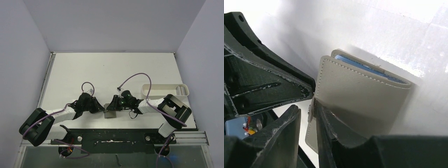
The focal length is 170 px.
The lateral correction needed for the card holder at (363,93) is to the right.
